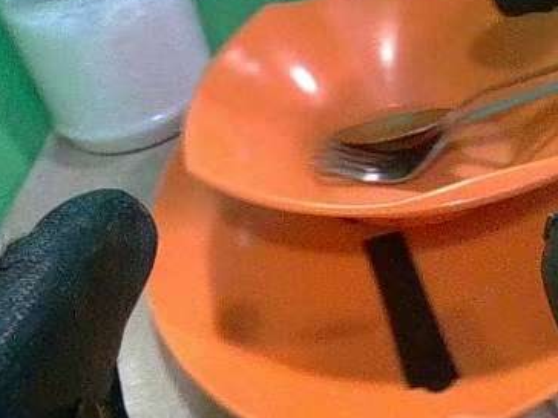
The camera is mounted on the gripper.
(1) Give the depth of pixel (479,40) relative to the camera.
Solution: Roughly 31.4 cm.
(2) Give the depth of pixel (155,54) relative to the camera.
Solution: Roughly 36.4 cm.
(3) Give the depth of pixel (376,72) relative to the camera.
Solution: Roughly 34.4 cm.
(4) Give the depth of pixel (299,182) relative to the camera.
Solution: Roughly 29.2 cm.
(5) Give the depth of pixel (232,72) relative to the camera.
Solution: Roughly 31.4 cm.
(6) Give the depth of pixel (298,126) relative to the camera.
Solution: Roughly 33.2 cm.
